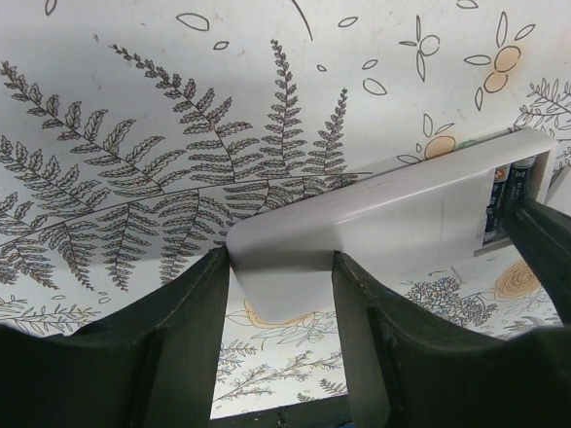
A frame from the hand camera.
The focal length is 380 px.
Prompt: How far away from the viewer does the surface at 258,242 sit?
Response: 13.7 cm.

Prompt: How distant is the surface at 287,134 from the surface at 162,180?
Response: 4.5 cm.

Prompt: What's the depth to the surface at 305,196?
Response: 14.8 cm.

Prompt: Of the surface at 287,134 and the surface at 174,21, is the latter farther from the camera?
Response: No.

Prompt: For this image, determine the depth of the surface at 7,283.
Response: 14.2 cm.

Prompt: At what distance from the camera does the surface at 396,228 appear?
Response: 14.5 cm.

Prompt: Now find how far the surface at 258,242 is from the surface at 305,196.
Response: 2.7 cm.

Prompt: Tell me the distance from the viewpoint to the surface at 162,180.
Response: 12.9 cm.

